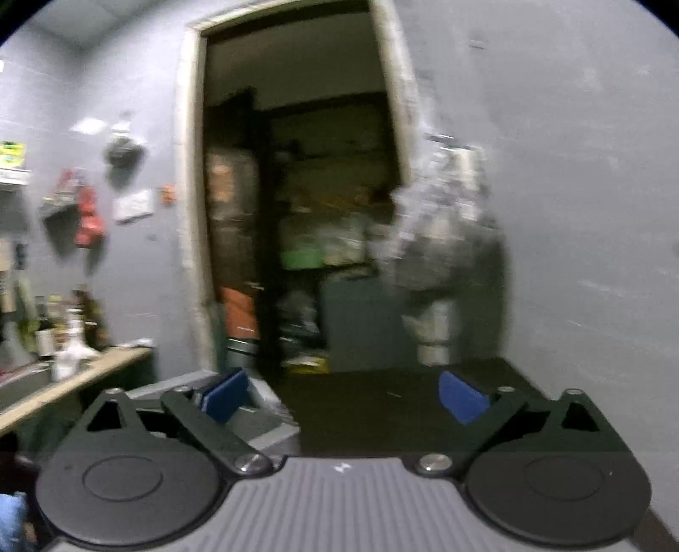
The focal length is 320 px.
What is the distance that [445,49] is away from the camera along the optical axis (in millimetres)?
621

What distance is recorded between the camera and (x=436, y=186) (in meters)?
0.58

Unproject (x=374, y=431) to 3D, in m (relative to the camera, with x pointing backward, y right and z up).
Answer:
(-0.421, 0.043, -0.194)

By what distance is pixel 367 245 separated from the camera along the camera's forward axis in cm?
207.2

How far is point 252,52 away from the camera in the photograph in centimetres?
126.4

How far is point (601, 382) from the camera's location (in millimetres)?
281

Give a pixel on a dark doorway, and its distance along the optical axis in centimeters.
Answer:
(296,190), 205.0 centimeters

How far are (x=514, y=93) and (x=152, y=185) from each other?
1059mm

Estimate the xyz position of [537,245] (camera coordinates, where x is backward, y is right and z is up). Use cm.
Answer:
(-43.9, 31.3, 8.2)

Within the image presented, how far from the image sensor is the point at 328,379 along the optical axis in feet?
2.06

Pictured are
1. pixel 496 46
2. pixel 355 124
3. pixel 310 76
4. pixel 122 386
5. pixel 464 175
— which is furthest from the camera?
pixel 355 124

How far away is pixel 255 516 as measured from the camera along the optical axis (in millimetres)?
40

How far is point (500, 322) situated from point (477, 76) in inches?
21.18

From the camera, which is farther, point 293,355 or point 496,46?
point 293,355

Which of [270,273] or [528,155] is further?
[270,273]

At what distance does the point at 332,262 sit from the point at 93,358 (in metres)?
1.58

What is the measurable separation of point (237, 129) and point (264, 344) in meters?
1.25

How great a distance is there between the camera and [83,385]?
2.039 feet
